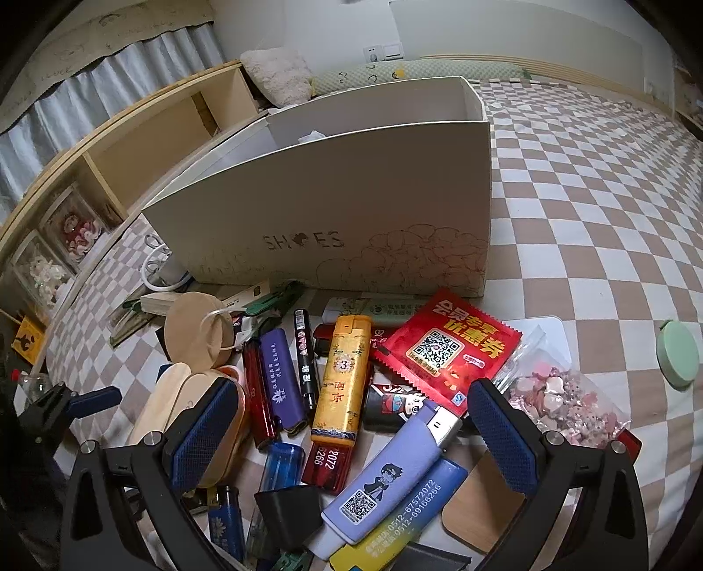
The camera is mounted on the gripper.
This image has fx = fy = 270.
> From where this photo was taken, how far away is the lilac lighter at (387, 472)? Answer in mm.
101
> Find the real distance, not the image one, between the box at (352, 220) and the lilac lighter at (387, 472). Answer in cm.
13.2
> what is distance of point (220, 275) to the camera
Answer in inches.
9.9
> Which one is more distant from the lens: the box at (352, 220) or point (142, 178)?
point (142, 178)
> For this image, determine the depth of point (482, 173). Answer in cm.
10.4
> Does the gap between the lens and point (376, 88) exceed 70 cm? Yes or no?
No.
